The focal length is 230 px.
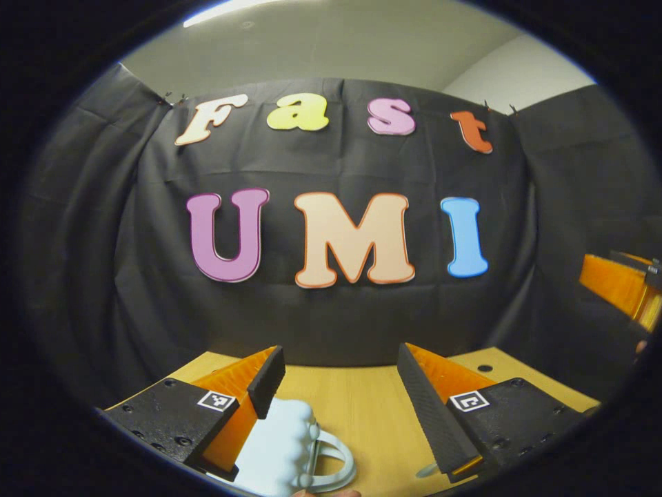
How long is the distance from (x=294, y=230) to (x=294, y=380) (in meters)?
0.496

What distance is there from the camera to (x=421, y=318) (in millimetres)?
599

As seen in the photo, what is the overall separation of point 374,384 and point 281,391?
0.850ft

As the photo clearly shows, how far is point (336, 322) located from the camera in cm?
60.6

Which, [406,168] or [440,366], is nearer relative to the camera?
[440,366]

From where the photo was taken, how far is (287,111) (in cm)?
65.4

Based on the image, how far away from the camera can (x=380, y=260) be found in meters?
0.602

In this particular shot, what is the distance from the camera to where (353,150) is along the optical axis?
24.82 inches

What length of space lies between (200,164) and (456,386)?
0.870 metres

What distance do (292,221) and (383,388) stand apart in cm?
58.6

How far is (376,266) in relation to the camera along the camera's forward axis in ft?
1.977

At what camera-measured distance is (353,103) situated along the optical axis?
2.125 feet

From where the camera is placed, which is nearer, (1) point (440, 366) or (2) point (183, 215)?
(1) point (440, 366)

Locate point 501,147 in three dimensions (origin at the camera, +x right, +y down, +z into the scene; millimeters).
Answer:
(717, -500, 634)

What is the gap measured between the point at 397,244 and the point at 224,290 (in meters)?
0.543

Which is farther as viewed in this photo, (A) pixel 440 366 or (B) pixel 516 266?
(B) pixel 516 266

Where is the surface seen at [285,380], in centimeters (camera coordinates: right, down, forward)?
(-13.7, 43.2, 52.5)

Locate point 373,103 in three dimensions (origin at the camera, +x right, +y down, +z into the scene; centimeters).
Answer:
(14.8, -61.4, 64.7)

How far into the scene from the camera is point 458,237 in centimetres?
60.9

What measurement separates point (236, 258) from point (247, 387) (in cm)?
57.9

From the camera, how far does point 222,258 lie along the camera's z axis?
2.004 ft
